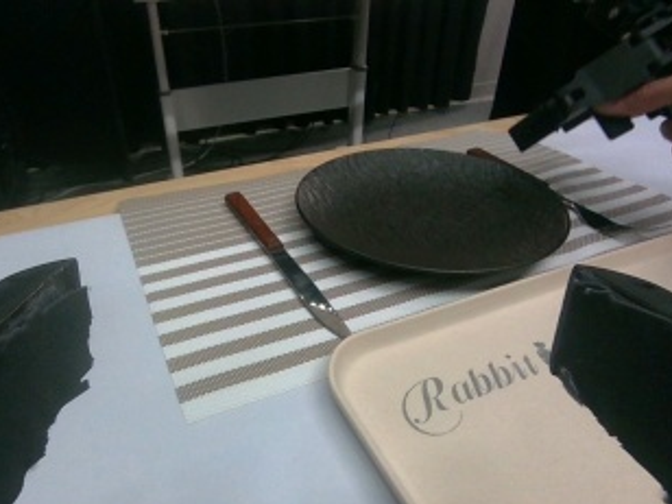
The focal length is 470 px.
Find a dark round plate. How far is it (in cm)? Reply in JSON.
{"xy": [420, 210], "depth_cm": 39.4}
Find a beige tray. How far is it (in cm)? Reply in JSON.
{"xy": [507, 457], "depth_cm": 21.3}
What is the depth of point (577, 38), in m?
1.212
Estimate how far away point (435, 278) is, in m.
0.326
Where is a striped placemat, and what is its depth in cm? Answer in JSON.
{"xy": [247, 348], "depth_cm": 27.9}
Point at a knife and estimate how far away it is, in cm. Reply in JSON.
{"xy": [310, 297], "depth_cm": 31.3}
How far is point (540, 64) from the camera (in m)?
1.333
